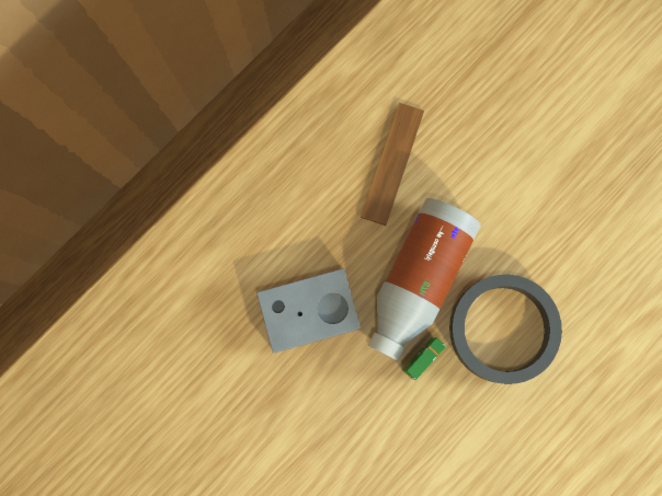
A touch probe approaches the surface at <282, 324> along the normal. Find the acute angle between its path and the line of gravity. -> 0°
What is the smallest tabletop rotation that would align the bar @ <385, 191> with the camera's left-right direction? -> 71°
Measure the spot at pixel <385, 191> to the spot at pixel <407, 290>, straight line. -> 10.9 cm
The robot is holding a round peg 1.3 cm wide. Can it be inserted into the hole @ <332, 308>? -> Yes
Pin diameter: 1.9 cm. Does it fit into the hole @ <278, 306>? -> No
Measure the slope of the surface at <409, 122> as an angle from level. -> 0°
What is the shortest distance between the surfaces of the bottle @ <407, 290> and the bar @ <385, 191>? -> 2.6 cm
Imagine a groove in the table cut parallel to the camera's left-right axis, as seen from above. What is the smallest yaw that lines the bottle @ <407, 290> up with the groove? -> 63°
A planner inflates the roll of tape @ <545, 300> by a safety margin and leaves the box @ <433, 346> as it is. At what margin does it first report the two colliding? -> 1.1 cm
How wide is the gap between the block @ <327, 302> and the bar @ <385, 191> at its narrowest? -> 5.2 cm
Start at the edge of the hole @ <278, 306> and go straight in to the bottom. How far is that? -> 0.9 cm
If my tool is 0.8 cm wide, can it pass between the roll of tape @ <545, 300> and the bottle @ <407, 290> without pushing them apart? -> Yes
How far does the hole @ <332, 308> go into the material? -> 0.8 cm
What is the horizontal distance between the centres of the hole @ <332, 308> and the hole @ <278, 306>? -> 4.8 cm
